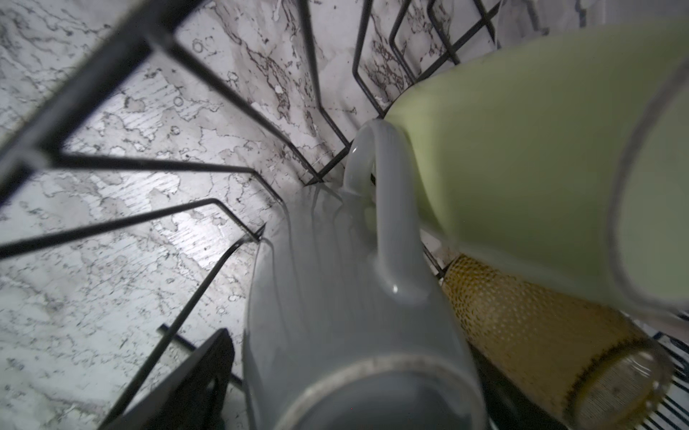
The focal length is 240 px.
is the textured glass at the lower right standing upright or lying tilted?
it's lying tilted in the rack.
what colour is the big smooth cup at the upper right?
it's a pale yellowish green.
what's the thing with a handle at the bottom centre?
a grey mug
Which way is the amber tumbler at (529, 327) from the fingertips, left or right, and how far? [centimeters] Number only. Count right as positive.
9.5
